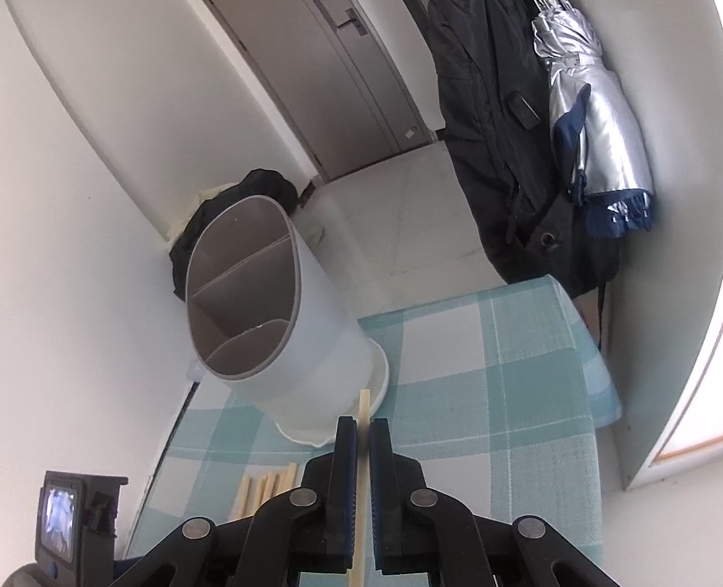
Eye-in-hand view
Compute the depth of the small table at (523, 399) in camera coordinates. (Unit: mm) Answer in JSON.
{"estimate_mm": 212}
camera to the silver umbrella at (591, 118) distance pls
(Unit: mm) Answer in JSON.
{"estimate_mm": 199}
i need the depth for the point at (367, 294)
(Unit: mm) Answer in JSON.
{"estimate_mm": 1165}
